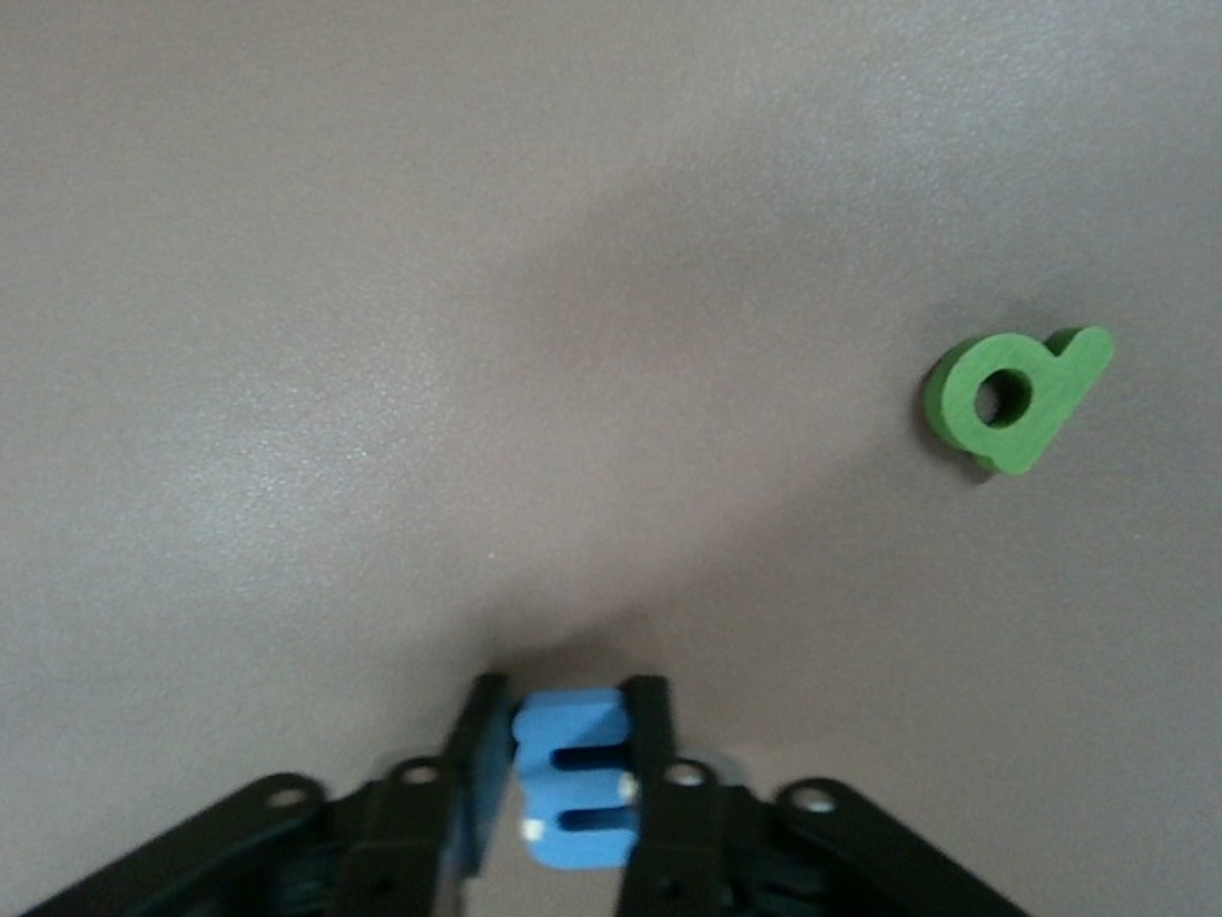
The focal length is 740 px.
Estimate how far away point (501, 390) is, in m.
0.147
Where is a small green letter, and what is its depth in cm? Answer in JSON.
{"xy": [1037, 381], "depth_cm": 13.9}
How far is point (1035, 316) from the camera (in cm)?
14.5
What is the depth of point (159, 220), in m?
0.143
